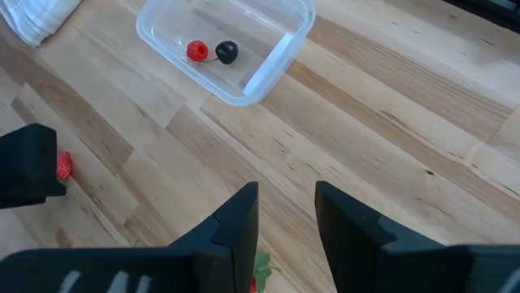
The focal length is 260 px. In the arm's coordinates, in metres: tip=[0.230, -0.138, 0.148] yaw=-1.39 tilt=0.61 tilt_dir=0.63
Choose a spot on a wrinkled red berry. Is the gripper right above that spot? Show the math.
Wrinkled red berry: pixel (197, 52)
Where the gripper would land: (322, 195)
Error right in the image ≈ -0.131 m
Error up in the image ≈ 0.160 m
Image right, in the arm's axes = (cos(yaw), sin(yaw)) = (cos(-1.39), sin(-1.39)) = (0.180, -0.984)
Image up, in the arm's axes = (-sin(yaw), cos(yaw)) = (0.984, 0.180)
Move = error right · image right + error up · image up = -0.131 · (0.180, -0.984) + 0.160 · (0.984, 0.180) = (0.134, 0.158) m
New position = tip + move = (0.230, -0.138) + (0.134, 0.158) = (0.364, 0.020) m
Length of the move = √(0.134² + 0.158²) = 0.207 m
Lined up (within 0.02 m)? 0.207 ≥ 0.02, so no
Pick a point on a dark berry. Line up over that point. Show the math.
Dark berry: pixel (226, 50)
Where the gripper would land: (322, 195)
Error right in the image ≈ -0.095 m
Error up in the image ≈ 0.155 m
Image right, in the arm's axes = (cos(yaw), sin(yaw)) = (cos(-1.39), sin(-1.39)) = (0.180, -0.984)
Image up, in the arm's axes = (-sin(yaw), cos(yaw)) = (0.984, 0.180)
Move = error right · image right + error up · image up = -0.095 · (0.180, -0.984) + 0.155 · (0.984, 0.180) = (0.135, 0.121) m
New position = tip + move = (0.230, -0.138) + (0.135, 0.121) = (0.365, -0.017) m
Length of the move = √(0.135² + 0.121²) = 0.181 m
Lined up before moving (within 0.02 m)? 0.181 ≥ 0.02, so no
